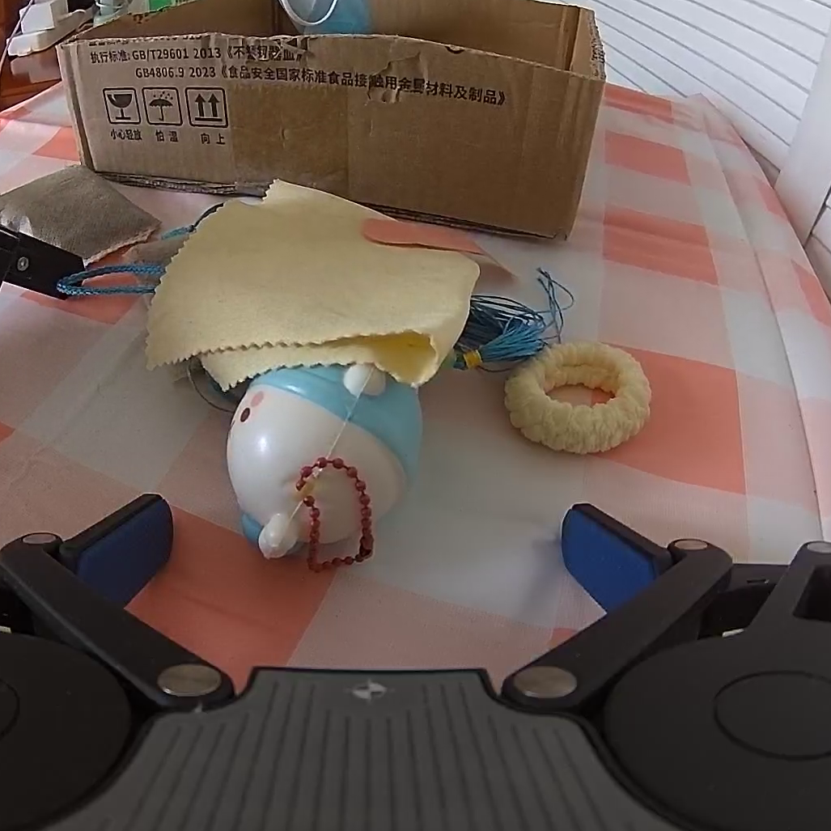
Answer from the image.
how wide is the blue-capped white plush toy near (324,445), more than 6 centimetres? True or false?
false
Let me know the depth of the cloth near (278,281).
Approximately 16.4 centimetres.
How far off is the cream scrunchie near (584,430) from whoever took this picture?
The camera is 16.1 centimetres from the cream scrunchie near (584,430).
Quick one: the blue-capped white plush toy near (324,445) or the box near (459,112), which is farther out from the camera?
the box
